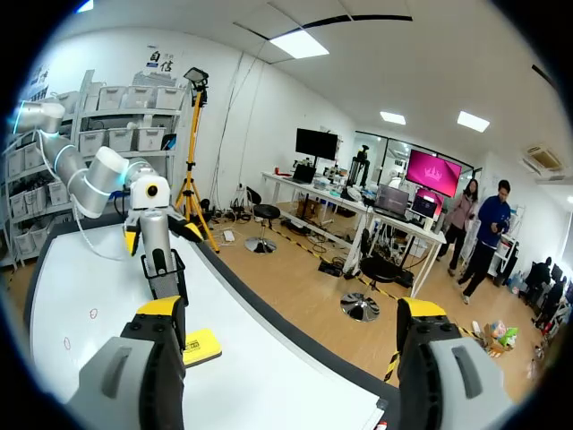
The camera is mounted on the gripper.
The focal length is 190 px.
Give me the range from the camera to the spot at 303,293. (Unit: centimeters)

Approximately 155 cm

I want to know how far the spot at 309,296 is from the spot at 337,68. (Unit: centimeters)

Approximately 330 cm

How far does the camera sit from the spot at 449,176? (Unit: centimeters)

Approximately 139 cm

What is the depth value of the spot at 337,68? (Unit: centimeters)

Approximately 231 cm

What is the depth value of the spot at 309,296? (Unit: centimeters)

Approximately 153 cm

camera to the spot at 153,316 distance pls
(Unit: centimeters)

Approximately 6 cm

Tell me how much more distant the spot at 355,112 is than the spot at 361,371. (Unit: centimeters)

Approximately 401 cm

